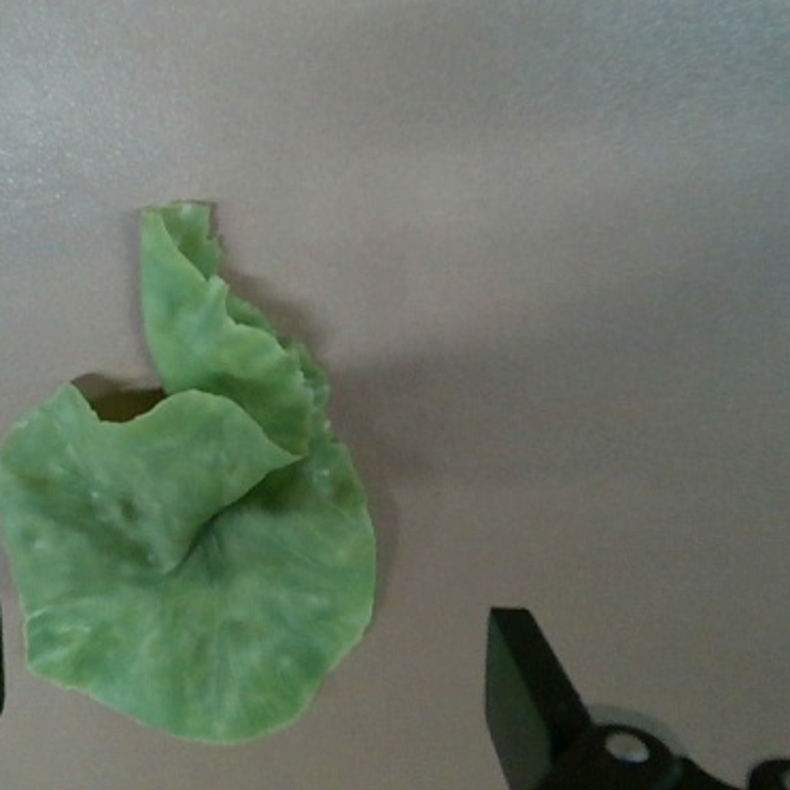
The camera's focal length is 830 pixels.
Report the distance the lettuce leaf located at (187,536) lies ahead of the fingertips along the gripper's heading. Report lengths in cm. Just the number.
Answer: 5.2
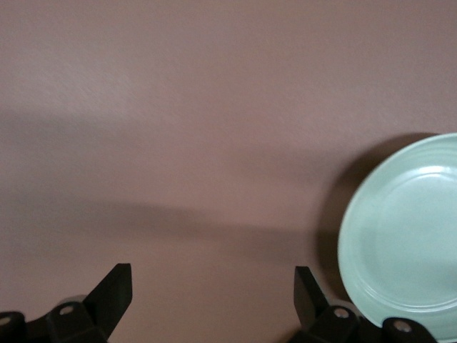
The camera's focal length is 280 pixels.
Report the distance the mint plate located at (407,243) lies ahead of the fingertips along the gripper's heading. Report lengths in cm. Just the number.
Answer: 9.9
